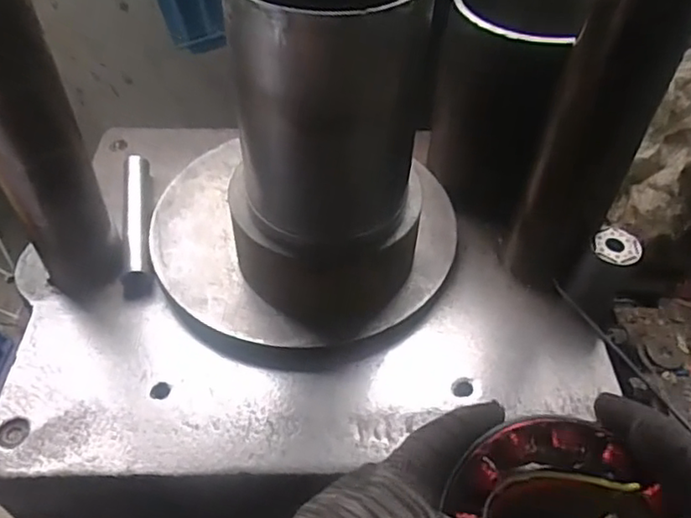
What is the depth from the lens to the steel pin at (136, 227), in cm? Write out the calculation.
Edges: (137, 154), (136, 300)
Real size parallel to the image plane ≈ 13.2 cm
Apparent size = √((137 − 136)² + (300 − 154)²) = 146 px
Focal length ≈ 610 px
Depth = focal length × real size / apparent size = 610 × 13.2 / 146 = 55.2 cm
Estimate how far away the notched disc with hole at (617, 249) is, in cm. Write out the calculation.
Edges: (593, 247), (642, 247)
Real size parallel to the image plane ≈ 3.7 cm
Apparent size = 642 − 593 = 49 px
Depth = focal length × real size / apparent size = 610 × 3.7 / 49 = 46.1 cm
